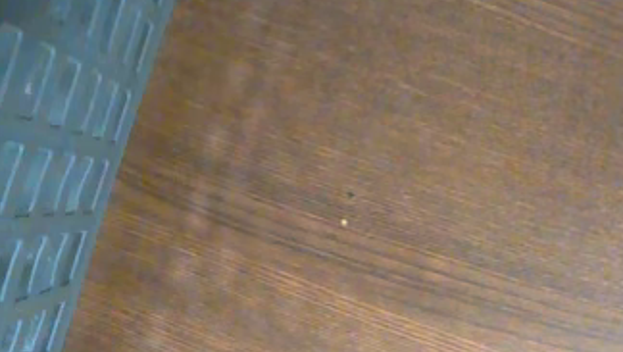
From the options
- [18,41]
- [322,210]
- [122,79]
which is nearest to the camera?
[18,41]

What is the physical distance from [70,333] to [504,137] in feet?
0.888

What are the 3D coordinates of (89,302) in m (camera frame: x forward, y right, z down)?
(0.368, -0.126, 0.072)

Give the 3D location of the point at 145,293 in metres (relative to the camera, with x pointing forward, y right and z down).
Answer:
(0.364, -0.093, 0.066)

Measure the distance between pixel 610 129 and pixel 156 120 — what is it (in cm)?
26.0

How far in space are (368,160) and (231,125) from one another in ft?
0.268

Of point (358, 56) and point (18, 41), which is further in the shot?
point (358, 56)

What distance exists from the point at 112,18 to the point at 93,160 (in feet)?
0.243

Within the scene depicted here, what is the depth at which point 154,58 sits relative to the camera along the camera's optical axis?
0.376m

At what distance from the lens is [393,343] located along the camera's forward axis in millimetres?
343

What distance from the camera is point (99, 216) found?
360mm

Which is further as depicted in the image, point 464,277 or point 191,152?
point 191,152

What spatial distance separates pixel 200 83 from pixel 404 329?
18.3cm

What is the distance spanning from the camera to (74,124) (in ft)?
0.959

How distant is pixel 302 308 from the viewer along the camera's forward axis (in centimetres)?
35.1

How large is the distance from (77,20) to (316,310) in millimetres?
191

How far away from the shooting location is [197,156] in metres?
0.367

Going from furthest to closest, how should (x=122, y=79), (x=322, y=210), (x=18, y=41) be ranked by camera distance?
(x=322, y=210) → (x=122, y=79) → (x=18, y=41)

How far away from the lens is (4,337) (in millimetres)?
286

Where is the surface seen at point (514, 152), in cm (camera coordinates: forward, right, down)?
(34.3, 11.4, -1.3)

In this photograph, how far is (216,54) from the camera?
37.1 cm

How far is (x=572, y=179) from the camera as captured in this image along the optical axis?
0.337m

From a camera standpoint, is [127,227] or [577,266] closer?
[577,266]
